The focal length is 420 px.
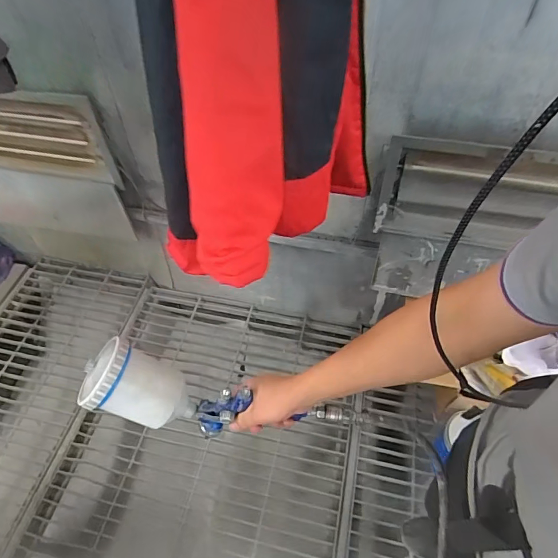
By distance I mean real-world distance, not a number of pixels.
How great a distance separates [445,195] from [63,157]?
3.867 feet

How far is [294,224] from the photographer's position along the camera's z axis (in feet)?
2.070

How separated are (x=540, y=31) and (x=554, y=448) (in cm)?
83.1

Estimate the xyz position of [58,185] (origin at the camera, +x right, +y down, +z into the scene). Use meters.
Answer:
(-0.770, -0.327, 1.451)

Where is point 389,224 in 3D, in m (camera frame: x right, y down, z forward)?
(0.317, -0.157, 1.189)

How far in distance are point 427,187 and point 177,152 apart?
28.81 inches

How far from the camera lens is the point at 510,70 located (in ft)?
2.886

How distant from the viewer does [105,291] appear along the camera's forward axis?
6.050ft

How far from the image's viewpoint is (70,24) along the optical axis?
0.989m

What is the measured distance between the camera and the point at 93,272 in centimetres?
189.0

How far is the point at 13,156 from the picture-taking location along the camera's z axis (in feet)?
4.529

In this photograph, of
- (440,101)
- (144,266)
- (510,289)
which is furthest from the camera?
(144,266)

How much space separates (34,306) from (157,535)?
1106mm

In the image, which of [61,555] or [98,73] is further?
[61,555]

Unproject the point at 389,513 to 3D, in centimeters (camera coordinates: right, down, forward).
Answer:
(34.1, 72.4, 128.3)

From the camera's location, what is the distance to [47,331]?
1723 millimetres

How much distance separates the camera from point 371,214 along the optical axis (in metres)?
1.262

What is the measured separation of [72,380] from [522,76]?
168.6cm

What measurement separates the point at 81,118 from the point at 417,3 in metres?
0.921

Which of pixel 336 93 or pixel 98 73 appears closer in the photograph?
pixel 336 93

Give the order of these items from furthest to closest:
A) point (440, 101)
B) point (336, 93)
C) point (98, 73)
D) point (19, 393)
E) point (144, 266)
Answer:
point (144, 266)
point (19, 393)
point (98, 73)
point (440, 101)
point (336, 93)

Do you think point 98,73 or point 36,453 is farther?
point 36,453

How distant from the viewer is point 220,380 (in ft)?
5.179
